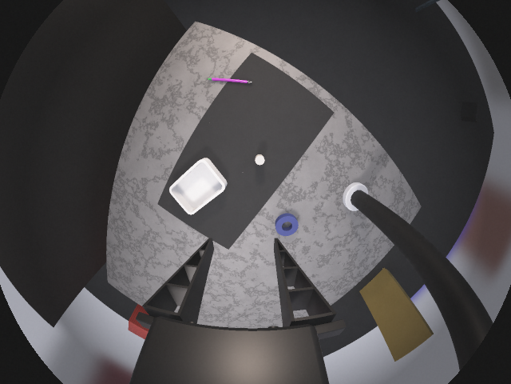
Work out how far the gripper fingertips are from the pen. Close to 15.9 inches.
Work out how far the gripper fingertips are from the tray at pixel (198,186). Close to 14.3 inches.
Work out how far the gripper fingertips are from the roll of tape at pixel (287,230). Close to 15.0 inches.
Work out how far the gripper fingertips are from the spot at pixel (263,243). Close to 16.2 inches.
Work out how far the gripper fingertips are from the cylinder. Close to 11.6 inches.
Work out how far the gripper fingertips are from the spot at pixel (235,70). Close to 16.9 inches.
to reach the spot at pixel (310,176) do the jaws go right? yep
